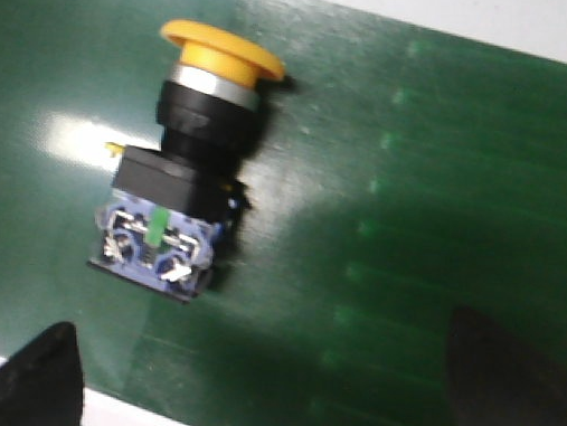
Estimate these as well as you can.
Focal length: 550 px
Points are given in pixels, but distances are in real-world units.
measured distance the spot at <135, 86> to the spot at <287, 170> - 0.057 metres
true distance the spot at <546, 396> to the spot at <367, 134> - 0.105 metres
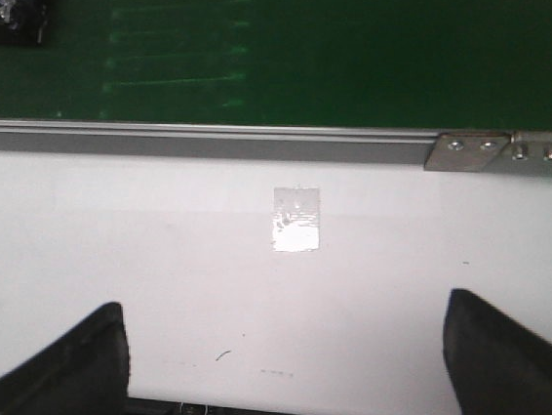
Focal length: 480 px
measured distance the spot at <520, 30> to the spot at <108, 290> - 0.282 metres
true distance the spot at <259, 282> to the spot at <489, 181> - 0.156 metres
